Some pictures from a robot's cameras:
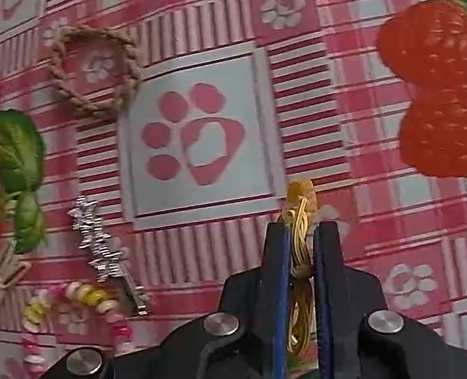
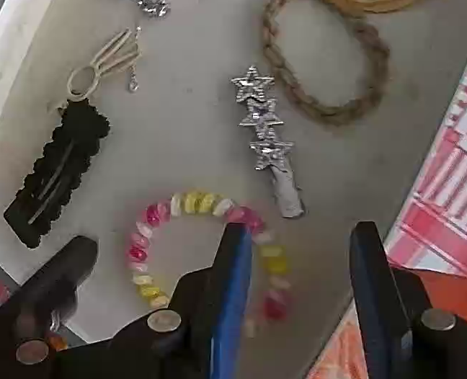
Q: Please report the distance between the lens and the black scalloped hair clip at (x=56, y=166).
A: roughly 206 mm
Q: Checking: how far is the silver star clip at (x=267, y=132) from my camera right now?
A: roughly 173 mm
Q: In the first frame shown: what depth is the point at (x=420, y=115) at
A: roughly 160 mm
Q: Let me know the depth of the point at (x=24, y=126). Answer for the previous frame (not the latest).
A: roughly 225 mm
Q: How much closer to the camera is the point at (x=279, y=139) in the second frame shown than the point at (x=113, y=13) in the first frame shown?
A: 38 mm
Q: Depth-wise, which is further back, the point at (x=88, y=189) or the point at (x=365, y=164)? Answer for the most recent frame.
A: the point at (x=88, y=189)
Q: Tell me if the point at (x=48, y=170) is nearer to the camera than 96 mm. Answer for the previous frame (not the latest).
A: no
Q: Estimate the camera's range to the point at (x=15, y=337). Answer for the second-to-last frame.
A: roughly 218 mm
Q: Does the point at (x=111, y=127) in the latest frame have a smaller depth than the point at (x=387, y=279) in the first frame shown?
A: no
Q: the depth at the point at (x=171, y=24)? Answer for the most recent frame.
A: roughly 189 mm
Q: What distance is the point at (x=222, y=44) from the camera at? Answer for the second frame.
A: roughly 181 mm
